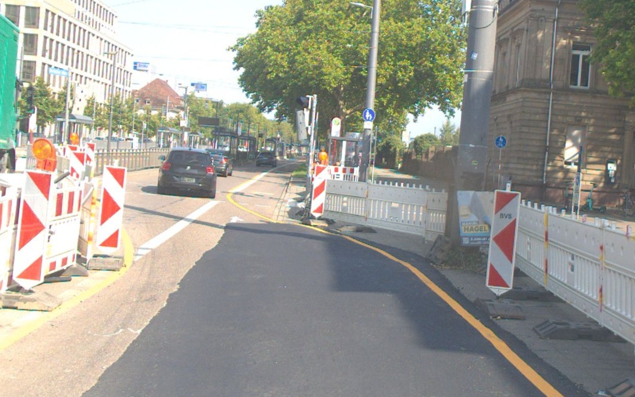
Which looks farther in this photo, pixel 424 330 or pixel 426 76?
pixel 426 76

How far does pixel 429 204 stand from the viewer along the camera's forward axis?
16480 millimetres

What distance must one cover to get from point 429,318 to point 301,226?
9.38 metres

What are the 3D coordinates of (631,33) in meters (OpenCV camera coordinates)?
(12.52, -6.28, 32.14)

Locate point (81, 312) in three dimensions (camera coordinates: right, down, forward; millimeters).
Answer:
(-2301, 1054, 8300)

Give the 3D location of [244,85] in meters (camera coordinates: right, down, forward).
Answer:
(-5.10, -7.55, 58.07)

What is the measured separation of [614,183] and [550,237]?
33.2 m

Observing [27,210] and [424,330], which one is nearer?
[424,330]

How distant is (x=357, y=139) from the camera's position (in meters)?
42.6

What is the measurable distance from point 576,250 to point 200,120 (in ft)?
199

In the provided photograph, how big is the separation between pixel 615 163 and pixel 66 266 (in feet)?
117

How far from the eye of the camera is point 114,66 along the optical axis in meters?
33.3

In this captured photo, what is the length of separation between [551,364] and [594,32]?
30250mm

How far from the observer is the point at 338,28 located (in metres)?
54.6

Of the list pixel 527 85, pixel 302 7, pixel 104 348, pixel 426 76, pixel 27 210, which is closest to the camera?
pixel 104 348

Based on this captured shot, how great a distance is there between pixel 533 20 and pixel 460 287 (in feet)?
107

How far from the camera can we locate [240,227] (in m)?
17.3

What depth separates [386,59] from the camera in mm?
60496

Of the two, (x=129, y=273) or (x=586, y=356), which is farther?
(x=129, y=273)

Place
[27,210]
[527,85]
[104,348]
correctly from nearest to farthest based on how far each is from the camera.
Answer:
[104,348], [27,210], [527,85]

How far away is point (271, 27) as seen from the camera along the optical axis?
5567 centimetres

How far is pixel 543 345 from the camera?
24.6 ft

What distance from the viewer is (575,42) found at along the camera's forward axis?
1611 inches
